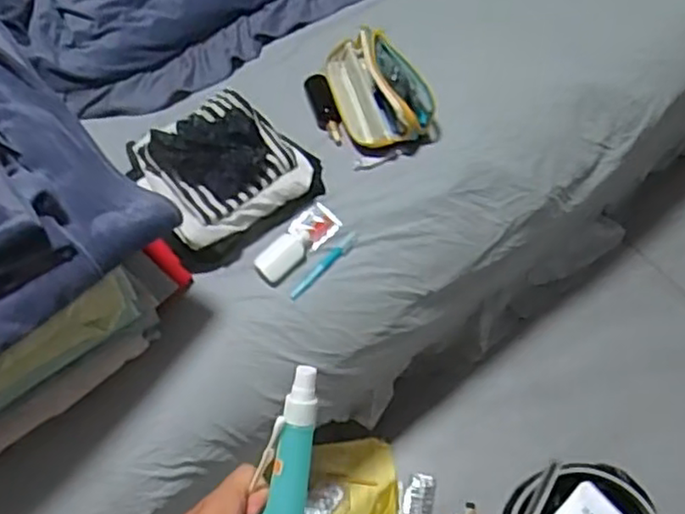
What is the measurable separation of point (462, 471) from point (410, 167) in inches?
26.62

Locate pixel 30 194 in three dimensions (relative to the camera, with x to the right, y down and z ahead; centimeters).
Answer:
(-34.5, -6.9, 73.6)

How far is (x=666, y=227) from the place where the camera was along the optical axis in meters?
1.737

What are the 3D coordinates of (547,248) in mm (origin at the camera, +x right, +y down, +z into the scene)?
(408, -16, 1331)

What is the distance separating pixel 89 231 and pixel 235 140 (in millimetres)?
310

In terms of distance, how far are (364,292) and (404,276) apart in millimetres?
81

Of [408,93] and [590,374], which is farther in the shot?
[590,374]

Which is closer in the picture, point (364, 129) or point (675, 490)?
point (364, 129)

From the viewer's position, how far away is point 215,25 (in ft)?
4.108

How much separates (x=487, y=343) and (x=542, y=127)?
0.524 m

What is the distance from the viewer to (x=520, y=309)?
1.530m

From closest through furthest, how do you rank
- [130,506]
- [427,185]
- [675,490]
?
[130,506], [427,185], [675,490]

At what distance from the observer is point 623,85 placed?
1230 mm

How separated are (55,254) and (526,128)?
2.601 feet

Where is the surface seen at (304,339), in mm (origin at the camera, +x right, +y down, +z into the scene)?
(-58, 126, 1019)

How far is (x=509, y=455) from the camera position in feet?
4.659

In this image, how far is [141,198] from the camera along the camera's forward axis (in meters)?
0.840

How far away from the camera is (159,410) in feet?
3.201

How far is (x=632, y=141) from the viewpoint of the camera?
49.06 inches

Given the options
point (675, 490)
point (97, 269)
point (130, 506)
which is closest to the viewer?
point (97, 269)

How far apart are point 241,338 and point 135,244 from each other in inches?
9.94

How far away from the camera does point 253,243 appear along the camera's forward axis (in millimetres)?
1056
